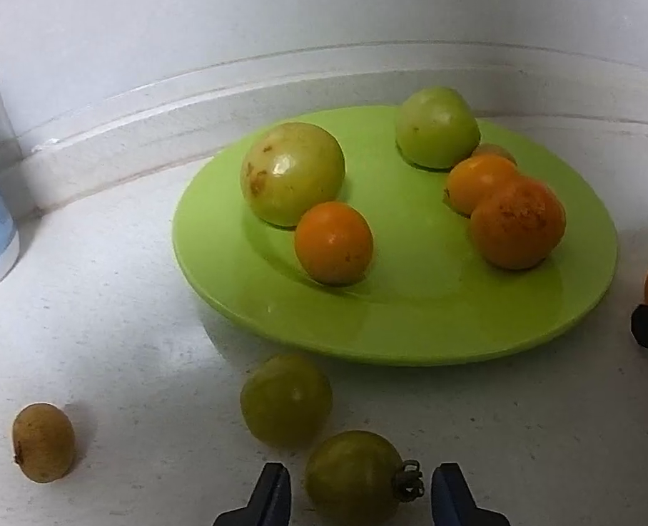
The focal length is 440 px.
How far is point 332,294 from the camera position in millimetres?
173

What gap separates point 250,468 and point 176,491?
2.7 cm

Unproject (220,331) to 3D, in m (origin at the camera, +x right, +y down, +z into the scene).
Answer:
(-0.043, 0.027, 0.178)

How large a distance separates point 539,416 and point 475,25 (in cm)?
30.4

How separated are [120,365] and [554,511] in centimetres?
17.5

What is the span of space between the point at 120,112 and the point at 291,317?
225 millimetres

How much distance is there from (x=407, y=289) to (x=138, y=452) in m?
0.124

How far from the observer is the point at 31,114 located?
0.834ft

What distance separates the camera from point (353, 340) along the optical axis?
14.4 centimetres

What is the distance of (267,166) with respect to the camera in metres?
0.189

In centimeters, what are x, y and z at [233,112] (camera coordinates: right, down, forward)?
(-6.4, -10.9, 29.4)

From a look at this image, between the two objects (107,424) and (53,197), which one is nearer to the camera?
(107,424)

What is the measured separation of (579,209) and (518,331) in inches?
4.16

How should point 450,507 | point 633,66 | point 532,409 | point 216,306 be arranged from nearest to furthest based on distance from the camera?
point 450,507, point 532,409, point 216,306, point 633,66

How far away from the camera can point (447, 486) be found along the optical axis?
9.0 cm

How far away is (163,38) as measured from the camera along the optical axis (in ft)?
0.847

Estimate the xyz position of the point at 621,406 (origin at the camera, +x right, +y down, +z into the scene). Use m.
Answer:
(0.114, 0.050, 0.133)

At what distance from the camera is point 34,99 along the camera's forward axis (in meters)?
0.249

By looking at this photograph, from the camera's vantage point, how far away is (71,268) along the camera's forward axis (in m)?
0.227

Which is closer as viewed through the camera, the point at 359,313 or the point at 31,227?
the point at 359,313

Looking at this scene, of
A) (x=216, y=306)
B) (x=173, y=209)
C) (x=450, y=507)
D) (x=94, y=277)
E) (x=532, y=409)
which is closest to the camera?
(x=450, y=507)

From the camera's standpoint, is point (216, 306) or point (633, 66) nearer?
point (216, 306)

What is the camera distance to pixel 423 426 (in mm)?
137
